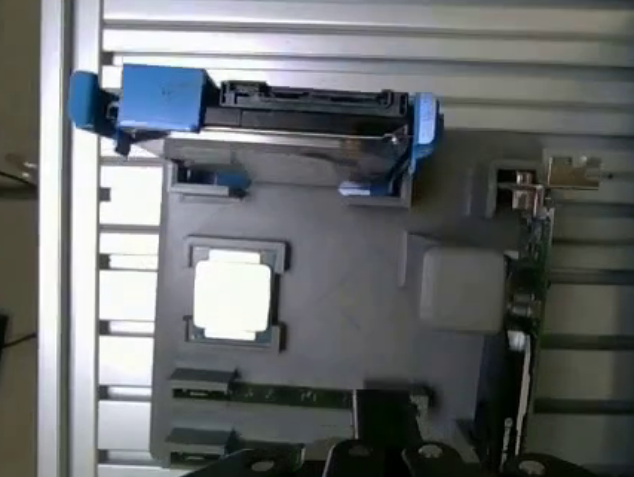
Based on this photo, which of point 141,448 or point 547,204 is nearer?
point 547,204

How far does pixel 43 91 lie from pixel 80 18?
49 millimetres

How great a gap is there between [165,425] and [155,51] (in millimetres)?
222

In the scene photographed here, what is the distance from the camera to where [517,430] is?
262 millimetres

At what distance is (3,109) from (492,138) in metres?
1.191

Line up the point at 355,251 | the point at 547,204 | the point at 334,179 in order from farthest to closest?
the point at 355,251 > the point at 334,179 > the point at 547,204

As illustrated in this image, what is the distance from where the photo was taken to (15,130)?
4.036ft

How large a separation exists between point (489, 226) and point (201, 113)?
0.662ft

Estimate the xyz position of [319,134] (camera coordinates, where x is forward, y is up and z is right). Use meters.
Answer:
(0.188, 0.033, 0.001)

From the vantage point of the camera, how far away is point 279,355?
34.1 centimetres

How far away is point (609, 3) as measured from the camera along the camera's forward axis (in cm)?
33.2

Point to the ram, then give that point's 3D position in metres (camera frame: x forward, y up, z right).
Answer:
(287, 394), at (0.335, -0.089, -0.017)

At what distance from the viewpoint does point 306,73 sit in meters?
0.344

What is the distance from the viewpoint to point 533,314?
0.858ft

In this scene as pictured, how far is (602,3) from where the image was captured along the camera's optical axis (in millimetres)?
332

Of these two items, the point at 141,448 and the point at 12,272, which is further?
the point at 12,272

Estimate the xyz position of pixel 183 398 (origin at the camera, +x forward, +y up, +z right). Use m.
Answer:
(0.322, -0.088, -0.073)

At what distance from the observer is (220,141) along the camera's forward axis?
199 mm
